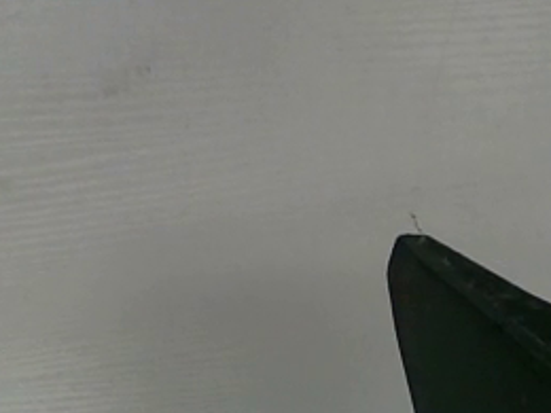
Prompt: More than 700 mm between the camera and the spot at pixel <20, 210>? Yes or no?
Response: No

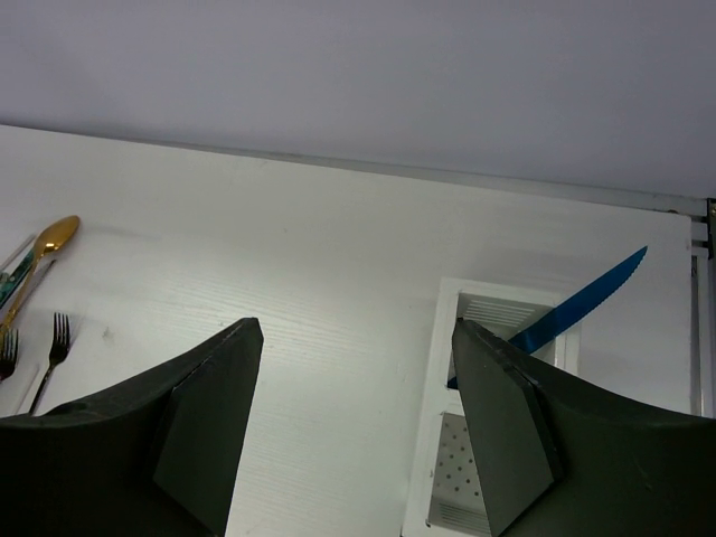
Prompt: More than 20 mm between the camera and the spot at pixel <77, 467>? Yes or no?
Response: Yes

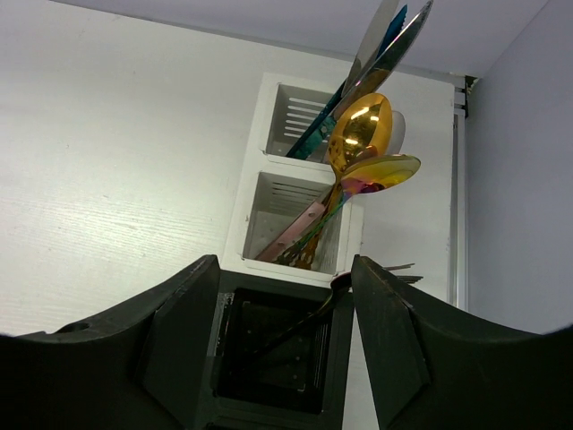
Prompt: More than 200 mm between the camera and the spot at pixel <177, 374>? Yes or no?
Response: No

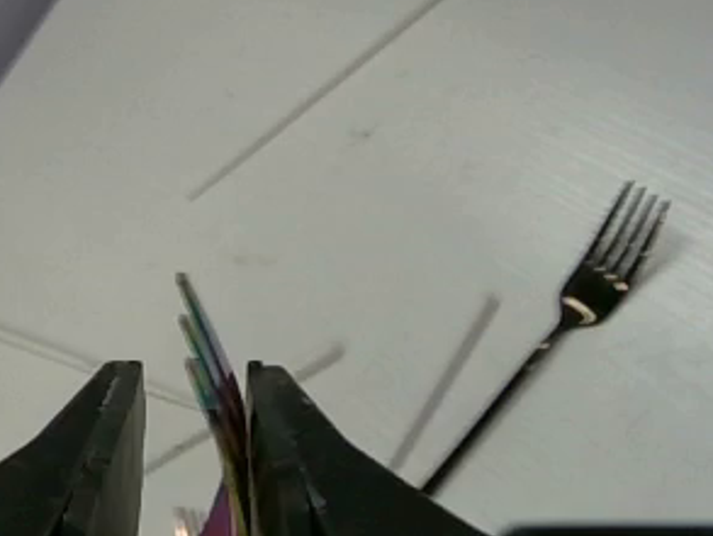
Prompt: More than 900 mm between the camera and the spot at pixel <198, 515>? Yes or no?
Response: No

